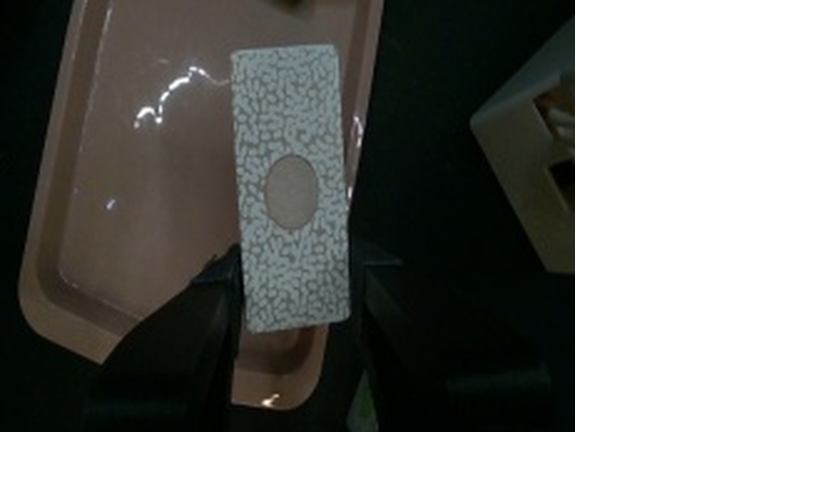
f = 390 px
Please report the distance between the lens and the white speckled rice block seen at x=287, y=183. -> 4.9 inches
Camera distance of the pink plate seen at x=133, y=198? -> 8.2 inches
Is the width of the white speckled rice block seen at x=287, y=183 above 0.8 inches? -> Yes
